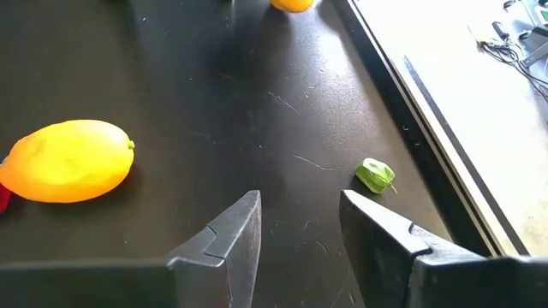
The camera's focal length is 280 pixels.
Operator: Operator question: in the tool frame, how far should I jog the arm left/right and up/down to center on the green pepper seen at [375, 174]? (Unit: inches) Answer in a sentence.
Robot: The alignment correction needed for the green pepper seen at [375, 174] in the tool frame is 3.4 inches to the right and 2.4 inches down.
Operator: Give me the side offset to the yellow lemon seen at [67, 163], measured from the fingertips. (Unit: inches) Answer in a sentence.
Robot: That's 5.9 inches to the left.
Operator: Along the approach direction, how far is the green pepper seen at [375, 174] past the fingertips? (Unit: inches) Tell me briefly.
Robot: 6.3 inches from the fingertips.
